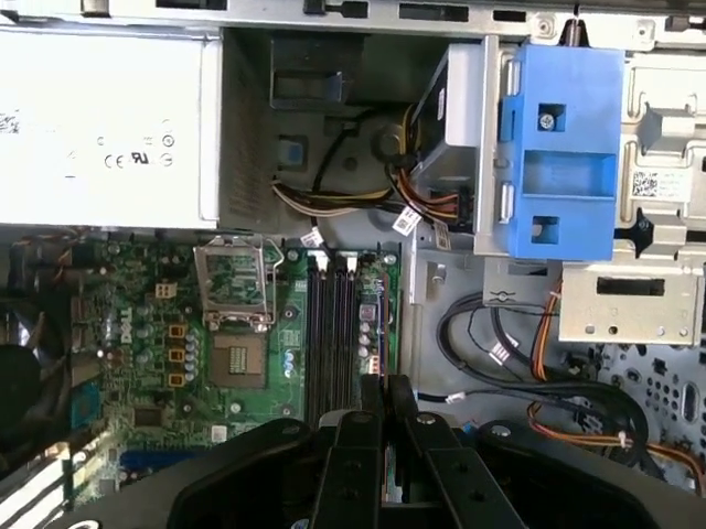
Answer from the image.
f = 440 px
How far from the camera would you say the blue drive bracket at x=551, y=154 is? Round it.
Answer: 17 centimeters
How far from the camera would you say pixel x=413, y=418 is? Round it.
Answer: 12 centimeters
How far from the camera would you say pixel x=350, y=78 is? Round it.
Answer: 18 centimeters
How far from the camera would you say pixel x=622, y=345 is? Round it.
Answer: 30 centimeters
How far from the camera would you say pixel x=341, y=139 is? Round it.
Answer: 33 centimeters
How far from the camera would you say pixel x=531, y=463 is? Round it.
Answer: 10 centimeters
